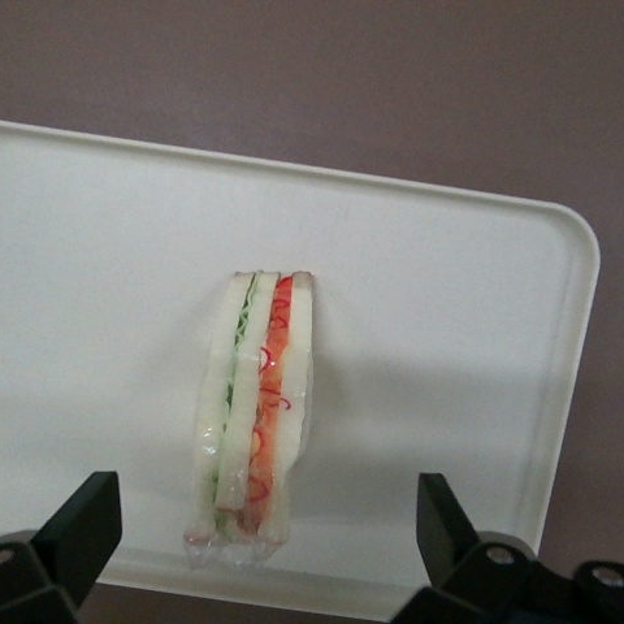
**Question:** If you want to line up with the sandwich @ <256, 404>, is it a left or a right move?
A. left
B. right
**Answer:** A

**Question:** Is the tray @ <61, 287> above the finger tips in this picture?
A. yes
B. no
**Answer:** A

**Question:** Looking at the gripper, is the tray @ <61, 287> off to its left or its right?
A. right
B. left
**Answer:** B

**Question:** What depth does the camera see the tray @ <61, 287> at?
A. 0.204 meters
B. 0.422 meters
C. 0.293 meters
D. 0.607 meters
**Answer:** C

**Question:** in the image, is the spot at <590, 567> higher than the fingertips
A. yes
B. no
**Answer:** B

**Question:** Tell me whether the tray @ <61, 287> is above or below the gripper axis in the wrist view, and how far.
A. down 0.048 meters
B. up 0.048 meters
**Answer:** B

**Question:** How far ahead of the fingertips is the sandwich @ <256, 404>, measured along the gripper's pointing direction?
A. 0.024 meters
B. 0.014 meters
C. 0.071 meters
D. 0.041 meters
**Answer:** C

